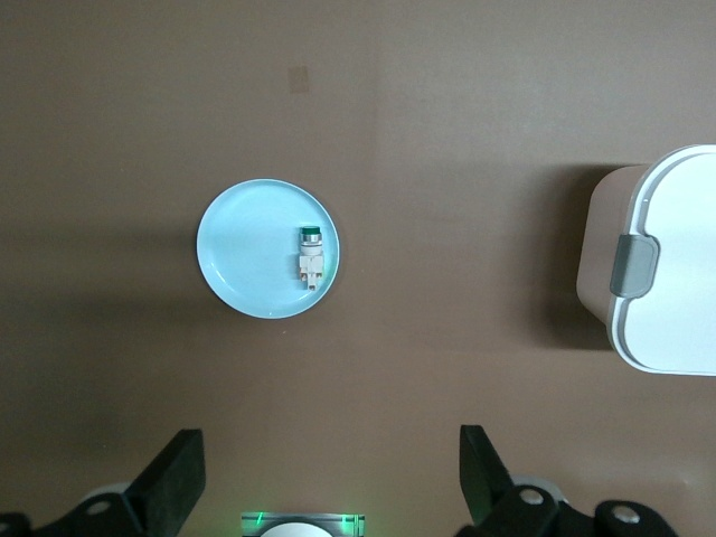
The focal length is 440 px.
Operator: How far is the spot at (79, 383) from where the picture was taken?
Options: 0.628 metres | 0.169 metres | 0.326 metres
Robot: 0.628 metres
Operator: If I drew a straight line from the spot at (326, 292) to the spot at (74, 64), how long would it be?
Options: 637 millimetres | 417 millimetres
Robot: 417 millimetres
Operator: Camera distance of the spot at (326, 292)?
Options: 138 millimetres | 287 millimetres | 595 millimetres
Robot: 595 millimetres
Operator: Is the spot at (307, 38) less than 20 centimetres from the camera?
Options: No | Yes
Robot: No
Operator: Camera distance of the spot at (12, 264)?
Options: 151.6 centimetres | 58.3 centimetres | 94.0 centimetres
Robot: 58.3 centimetres
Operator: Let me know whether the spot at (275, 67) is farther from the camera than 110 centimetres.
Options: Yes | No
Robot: No
